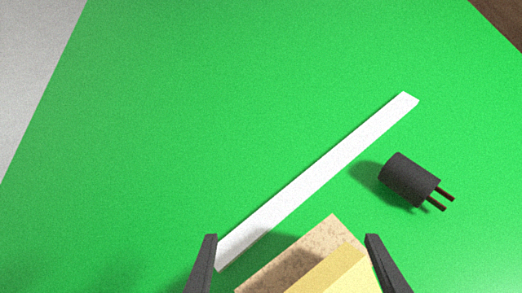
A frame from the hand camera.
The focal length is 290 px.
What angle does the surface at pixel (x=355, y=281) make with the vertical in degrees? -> 35
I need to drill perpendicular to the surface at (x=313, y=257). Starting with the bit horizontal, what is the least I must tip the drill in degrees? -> 90
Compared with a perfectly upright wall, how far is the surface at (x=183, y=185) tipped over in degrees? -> 90
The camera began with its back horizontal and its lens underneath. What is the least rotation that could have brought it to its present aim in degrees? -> 36
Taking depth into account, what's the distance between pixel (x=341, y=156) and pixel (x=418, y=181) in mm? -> 78
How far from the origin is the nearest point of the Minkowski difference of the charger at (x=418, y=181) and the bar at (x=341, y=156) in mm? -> 33
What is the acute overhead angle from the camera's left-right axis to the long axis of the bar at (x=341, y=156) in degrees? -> 39
